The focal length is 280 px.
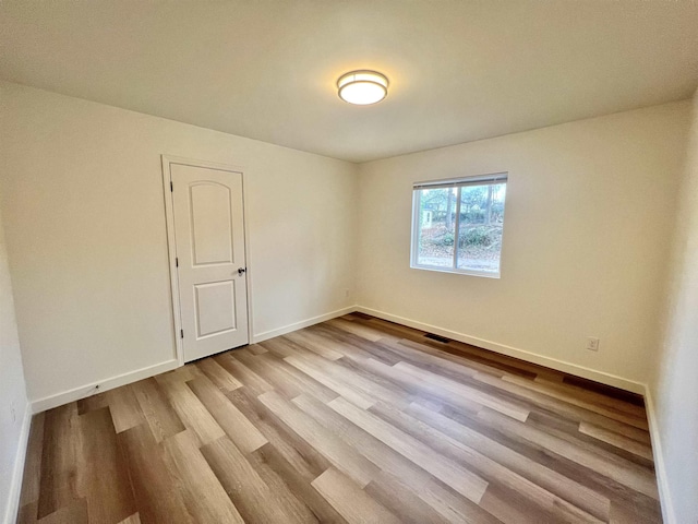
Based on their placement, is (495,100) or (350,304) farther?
(350,304)

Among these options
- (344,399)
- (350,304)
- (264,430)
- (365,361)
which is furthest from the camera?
(350,304)

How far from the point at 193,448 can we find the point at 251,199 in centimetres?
238

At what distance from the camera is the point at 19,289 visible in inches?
77.9

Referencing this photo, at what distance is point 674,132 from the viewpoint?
2102mm

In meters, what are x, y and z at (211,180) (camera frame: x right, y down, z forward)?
(-1.42, -0.84, 2.87)

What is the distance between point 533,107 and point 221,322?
11.7ft

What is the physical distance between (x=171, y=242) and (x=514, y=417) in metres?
3.27

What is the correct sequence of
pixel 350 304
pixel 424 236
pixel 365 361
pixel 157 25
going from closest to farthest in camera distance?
pixel 157 25 < pixel 365 361 < pixel 424 236 < pixel 350 304

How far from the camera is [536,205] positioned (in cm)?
277

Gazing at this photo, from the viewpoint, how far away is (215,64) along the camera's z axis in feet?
5.52

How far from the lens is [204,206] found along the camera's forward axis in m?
2.85

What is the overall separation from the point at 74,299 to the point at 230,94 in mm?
2011

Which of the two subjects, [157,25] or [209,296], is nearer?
[157,25]

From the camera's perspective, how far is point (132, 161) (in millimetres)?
2383

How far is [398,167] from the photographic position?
3834 millimetres

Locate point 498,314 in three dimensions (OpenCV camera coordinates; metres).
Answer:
(1.67, 0.59, 3.11)

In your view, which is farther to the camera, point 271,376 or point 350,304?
point 350,304

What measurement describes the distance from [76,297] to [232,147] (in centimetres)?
192

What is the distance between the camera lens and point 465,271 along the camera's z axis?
338 centimetres

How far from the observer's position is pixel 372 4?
1.23m

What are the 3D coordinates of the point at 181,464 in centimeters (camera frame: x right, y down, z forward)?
(-100, 121, 166)

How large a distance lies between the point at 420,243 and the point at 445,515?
2912 mm
